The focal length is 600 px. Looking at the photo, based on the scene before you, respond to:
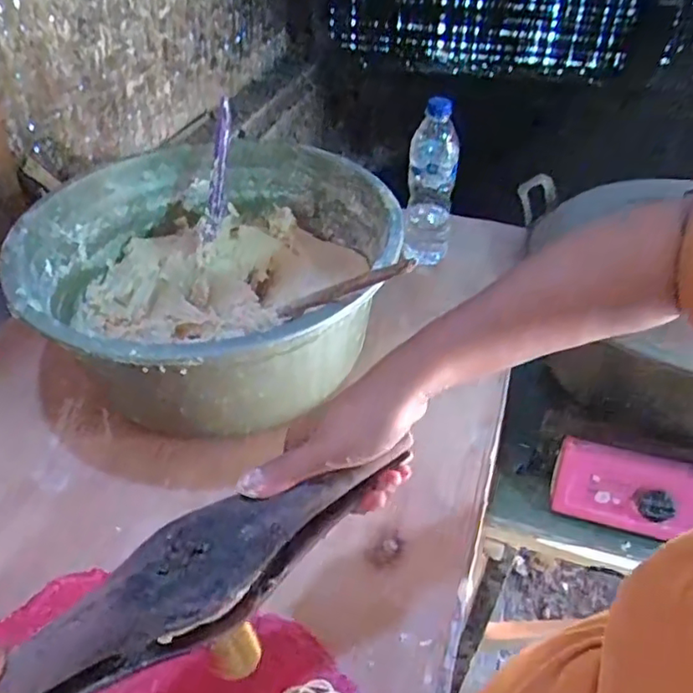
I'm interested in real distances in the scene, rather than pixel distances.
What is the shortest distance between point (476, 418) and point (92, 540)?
0.402 metres

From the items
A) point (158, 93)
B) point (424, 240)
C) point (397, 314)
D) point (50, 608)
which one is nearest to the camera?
point (50, 608)

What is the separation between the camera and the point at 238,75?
168.3 cm

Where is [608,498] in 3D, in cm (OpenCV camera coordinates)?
(37.1, 21.5, 85.4)

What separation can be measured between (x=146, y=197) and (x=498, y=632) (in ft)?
3.061

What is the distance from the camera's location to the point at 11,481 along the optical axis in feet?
1.952

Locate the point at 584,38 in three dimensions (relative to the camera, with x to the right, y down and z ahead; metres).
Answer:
(0.616, -0.799, 1.563)

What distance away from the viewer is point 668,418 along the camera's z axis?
72.7 centimetres

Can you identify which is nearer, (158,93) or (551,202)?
(551,202)

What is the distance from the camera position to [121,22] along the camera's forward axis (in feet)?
3.845

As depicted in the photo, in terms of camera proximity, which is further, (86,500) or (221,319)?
(221,319)

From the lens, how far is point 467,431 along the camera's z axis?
64.4 centimetres

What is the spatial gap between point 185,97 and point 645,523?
1.315 meters

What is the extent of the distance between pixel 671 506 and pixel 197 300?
2.271ft

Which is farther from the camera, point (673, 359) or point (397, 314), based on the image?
point (397, 314)

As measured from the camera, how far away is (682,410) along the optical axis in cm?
70.4

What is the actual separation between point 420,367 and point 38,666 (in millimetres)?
270

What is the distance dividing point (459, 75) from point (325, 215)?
119.1 centimetres

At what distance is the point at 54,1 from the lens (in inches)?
39.89

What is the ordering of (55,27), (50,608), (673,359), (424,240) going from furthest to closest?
(55,27), (424,240), (673,359), (50,608)

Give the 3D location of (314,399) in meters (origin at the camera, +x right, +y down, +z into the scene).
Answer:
(-0.035, 0.057, 0.646)

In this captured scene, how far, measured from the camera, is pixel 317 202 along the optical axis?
0.800 metres

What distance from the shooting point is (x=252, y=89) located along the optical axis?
1.740 metres
